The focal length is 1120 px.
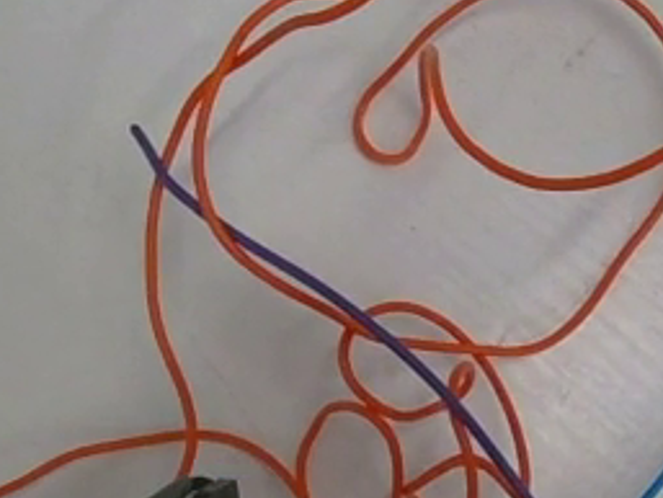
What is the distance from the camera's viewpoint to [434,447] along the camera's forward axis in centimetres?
21.1

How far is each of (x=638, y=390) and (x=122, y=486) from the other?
10.0 cm

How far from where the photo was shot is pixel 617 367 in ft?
0.691

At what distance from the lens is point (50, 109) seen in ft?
0.749

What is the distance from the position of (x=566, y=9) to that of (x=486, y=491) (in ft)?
0.315

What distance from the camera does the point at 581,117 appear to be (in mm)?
220

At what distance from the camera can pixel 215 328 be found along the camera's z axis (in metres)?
0.218

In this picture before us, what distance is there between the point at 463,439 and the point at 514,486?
13 mm

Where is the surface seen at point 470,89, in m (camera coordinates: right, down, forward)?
(0.028, -0.031, 0.222)

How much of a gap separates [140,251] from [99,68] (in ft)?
0.121

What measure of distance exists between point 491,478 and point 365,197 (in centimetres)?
5.9

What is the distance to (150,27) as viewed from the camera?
0.753ft

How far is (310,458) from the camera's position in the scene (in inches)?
8.36

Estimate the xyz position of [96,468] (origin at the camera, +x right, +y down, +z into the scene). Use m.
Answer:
(-0.044, 0.042, 0.215)

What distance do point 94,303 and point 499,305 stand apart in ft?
0.254

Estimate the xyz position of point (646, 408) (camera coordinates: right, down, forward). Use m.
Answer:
(0.061, 0.031, 0.209)

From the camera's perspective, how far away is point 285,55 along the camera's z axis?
0.743 ft

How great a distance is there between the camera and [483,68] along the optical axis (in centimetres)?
22.3
